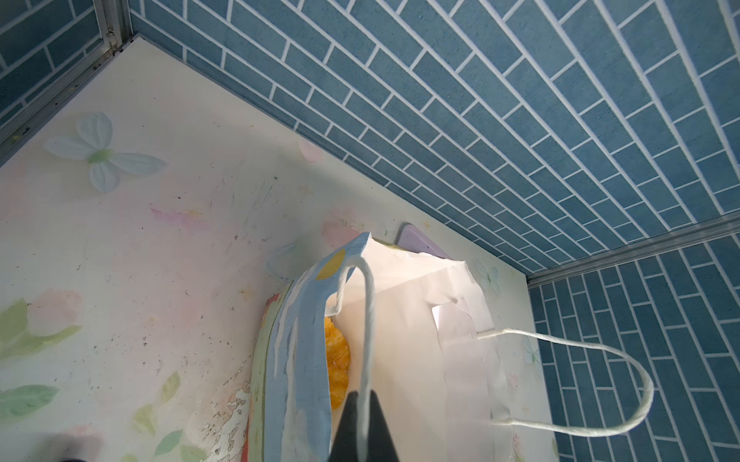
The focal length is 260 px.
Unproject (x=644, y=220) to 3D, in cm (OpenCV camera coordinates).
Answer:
(69.9, -7.5, 63.9)

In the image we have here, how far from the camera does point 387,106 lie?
48.8 centimetres

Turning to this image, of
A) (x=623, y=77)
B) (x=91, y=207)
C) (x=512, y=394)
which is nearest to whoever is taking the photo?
(x=91, y=207)

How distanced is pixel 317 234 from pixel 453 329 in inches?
12.69

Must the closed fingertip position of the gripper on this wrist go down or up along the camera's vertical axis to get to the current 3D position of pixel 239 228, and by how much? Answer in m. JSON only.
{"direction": "up", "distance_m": 0.087}

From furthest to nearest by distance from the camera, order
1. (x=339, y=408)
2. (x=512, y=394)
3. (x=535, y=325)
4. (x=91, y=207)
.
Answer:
(x=535, y=325)
(x=512, y=394)
(x=91, y=207)
(x=339, y=408)

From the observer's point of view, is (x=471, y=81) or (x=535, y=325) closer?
(x=471, y=81)

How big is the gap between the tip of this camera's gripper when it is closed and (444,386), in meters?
0.17

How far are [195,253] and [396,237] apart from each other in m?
0.39

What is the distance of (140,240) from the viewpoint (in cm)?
34.3

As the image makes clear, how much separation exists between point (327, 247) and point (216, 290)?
198 mm

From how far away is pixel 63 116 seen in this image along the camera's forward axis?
0.35 meters

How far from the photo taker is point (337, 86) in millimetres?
470

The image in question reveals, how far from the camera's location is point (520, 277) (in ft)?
2.88

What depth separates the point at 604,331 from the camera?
0.72 m

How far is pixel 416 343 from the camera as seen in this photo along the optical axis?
26.4 cm

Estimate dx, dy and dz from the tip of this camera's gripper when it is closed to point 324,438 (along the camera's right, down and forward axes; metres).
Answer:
(-0.014, 0.020, 0.012)

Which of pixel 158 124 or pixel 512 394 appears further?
pixel 512 394

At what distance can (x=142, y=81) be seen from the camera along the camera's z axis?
0.42m

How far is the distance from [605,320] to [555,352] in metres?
0.16

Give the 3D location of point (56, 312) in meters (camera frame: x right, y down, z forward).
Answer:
(-0.330, 0.059, 0.281)

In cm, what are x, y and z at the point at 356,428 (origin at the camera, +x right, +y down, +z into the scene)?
(-0.1, 4.7, 7.4)

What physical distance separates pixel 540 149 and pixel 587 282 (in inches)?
20.56

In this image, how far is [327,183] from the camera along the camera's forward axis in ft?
1.76

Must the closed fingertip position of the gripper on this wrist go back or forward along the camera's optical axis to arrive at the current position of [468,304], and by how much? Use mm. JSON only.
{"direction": "forward", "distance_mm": 135}

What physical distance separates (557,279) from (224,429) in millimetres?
997

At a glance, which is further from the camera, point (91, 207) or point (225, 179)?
point (225, 179)
